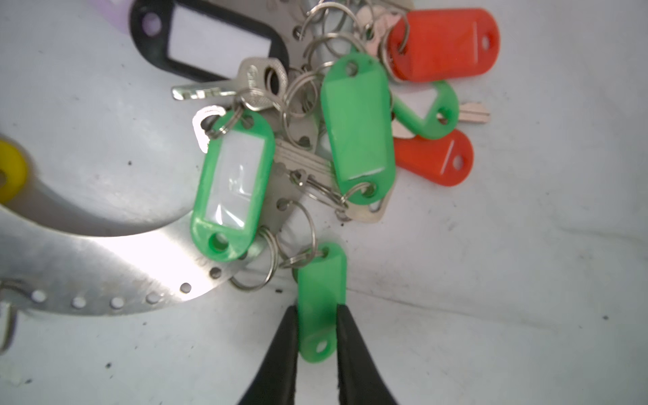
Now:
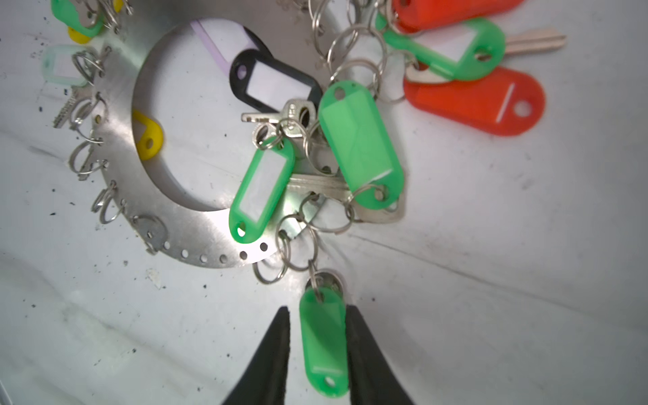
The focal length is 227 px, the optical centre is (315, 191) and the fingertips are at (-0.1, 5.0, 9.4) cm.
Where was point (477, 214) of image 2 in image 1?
[416, 252]
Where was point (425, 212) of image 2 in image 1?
[376, 252]
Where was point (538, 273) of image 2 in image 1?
[453, 294]
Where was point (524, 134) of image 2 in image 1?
[456, 186]
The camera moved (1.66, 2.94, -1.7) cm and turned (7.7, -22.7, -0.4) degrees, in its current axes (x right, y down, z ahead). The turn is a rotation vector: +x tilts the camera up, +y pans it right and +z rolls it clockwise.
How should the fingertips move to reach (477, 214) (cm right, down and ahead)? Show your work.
In image 1: (416, 252)
Lens distortion: small
Corrected for the turn = (416, 252) rotated by (-7.7, 22.7, 0.4) degrees = (567, 316)
Shift in y = 316 - 214 = 102 px
Pixels from centre = 316 - 191 = 125 px
Depth = (focal length * move down - pixels from centre * move ahead) / shift = (227 * 2.94 - 125 * (-1.7)) / 102 = (667.38 - (-212.5)) / 102 = 879.88 / 102 = 8.6 cm
Right of the camera = (x - centre x) * depth / focal length = (477 - 315) * 8.6 / 227 = 6.1 cm
Down from the camera = (y - centre y) * depth / focal length = (214 - 191) * 8.6 / 227 = 0.9 cm
From the fingertips = (right, down, depth) - fingertips = (6.1, 0.9, 8.6) - (-0.1, 5.0, 9.4) = (6.2, -4.1, -0.8) cm
If I closed now, would that point be between the fingertips? no
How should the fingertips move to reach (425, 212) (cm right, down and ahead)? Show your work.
In image 1: (376, 252)
Lens distortion: small
Corrected for the turn = (376, 252) rotated by (-7.7, 22.7, 0.4) degrees = (497, 306)
Shift in y = 306 - 212 = 94 px
Pixels from centre = 306 - 191 = 115 px
Depth = (focal length * move down - pixels from centre * move ahead) / shift = (227 * 2.94 - 115 * (-1.7)) / 94 = (667.38 - (-195.5)) / 94 = 862.88 / 94 = 9.2 cm
Right of the camera = (x - centre x) * depth / focal length = (425 - 315) * 9.2 / 227 = 4.5 cm
Down from the camera = (y - centre y) * depth / focal length = (212 - 191) * 9.2 / 227 = 0.9 cm
From the fingertips = (right, down, depth) - fingertips = (4.5, 0.9, 9.2) - (-0.1, 5.0, 9.4) = (4.6, -4.1, -0.2) cm
If I closed now, would that point be between the fingertips? no
